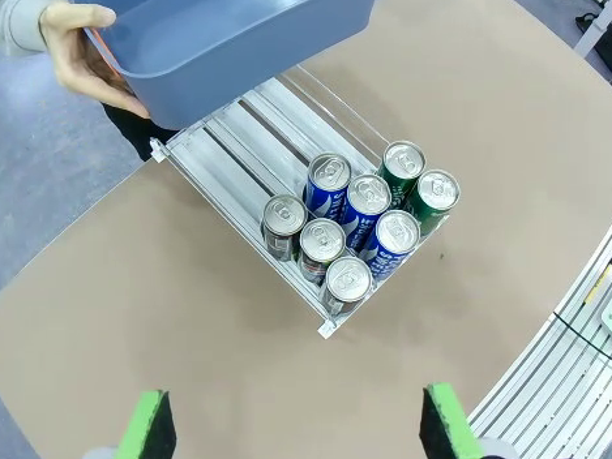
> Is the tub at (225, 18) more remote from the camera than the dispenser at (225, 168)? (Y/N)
N
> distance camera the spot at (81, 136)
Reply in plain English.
The spot at (81, 136) is at a depth of 1702 millimetres.
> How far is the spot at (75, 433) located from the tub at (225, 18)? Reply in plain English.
As the crow flies, the spot at (75, 433) to the tub at (225, 18) is 570 millimetres.
